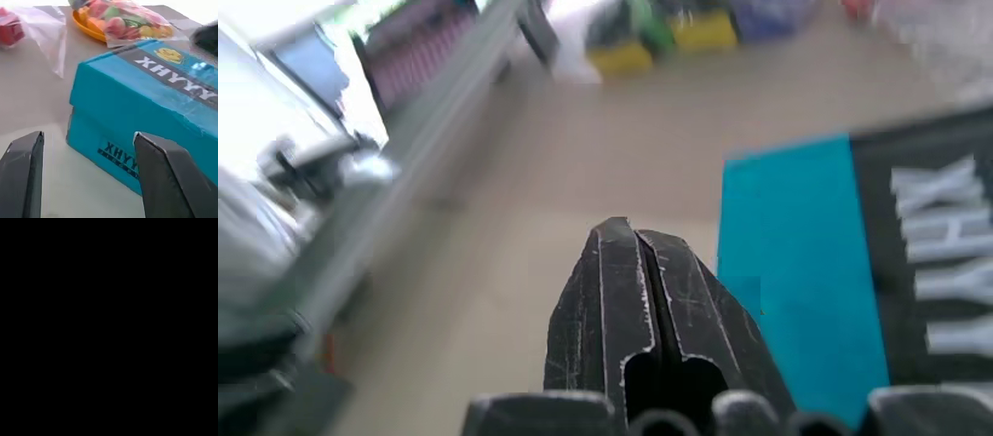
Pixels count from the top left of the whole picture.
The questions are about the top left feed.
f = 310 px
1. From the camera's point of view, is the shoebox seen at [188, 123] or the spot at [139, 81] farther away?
spot at [139, 81]
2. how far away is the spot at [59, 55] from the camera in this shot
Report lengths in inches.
17.9
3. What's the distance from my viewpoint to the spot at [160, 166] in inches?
3.1
